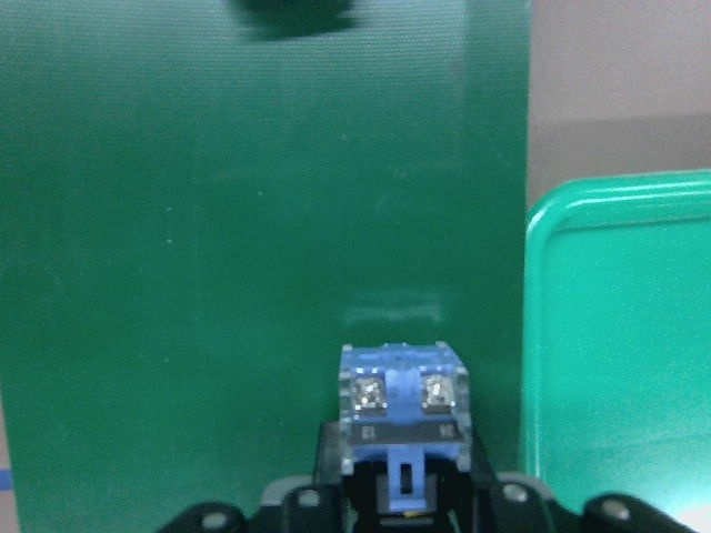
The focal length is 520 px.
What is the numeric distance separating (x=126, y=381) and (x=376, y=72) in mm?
114

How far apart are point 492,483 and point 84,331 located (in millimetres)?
117

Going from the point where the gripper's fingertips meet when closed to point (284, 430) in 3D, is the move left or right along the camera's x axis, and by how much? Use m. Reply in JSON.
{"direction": "left", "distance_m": 0.034}

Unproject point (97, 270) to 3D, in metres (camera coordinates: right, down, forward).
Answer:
(-0.073, 0.001, 0.145)

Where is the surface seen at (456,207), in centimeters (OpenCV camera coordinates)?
(2.9, -1.7, 15.1)

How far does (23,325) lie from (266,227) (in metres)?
0.073

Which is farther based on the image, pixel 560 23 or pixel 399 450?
pixel 560 23

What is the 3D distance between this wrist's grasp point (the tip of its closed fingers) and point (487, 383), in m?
0.035

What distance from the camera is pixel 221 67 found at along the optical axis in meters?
0.141

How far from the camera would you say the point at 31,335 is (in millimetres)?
146

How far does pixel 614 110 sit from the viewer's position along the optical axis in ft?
0.730

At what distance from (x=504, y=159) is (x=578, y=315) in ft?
0.375

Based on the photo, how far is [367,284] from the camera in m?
0.153

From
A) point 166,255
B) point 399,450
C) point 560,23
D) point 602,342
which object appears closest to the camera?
point 399,450

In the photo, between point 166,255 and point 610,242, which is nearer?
point 166,255

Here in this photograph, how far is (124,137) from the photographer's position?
0.141 m

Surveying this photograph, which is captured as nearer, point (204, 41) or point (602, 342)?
point (204, 41)

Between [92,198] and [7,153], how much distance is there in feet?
0.081

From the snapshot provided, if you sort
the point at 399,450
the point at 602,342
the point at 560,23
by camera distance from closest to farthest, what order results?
1. the point at 399,450
2. the point at 560,23
3. the point at 602,342

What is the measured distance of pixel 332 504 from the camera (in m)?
0.113

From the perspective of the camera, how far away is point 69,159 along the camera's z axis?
0.141 metres

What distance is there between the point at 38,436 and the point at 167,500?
4.2cm

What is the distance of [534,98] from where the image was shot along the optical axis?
8.61 inches

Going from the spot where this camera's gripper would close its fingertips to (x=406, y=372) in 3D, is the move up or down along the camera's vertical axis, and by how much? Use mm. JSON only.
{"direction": "up", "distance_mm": 31}

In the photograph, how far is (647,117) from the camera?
0.736ft

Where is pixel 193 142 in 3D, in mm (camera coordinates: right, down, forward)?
(-45, -34, 143)

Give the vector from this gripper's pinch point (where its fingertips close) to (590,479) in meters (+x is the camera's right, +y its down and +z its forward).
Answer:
(0.099, 0.044, 0.086)
